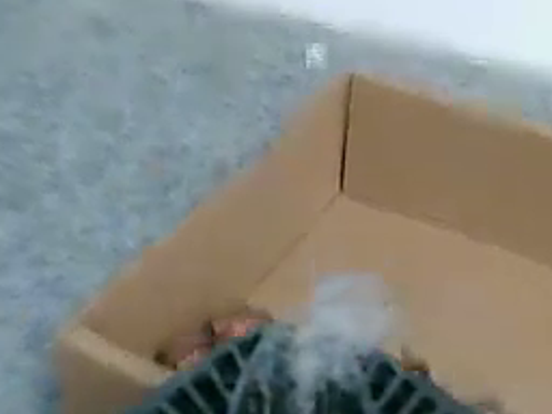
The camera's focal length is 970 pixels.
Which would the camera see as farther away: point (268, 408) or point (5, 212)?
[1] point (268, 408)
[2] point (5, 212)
2

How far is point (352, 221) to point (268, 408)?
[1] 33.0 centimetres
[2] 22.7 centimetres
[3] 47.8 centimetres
2

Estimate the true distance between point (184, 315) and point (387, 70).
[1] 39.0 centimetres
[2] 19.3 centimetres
2

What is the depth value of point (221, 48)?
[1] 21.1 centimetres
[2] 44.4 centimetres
2

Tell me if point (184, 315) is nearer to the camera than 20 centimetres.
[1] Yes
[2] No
2

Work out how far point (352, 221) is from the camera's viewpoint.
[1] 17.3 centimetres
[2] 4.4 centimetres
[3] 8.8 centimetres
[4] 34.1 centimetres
4

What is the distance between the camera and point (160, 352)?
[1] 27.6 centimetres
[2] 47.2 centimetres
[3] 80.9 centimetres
1

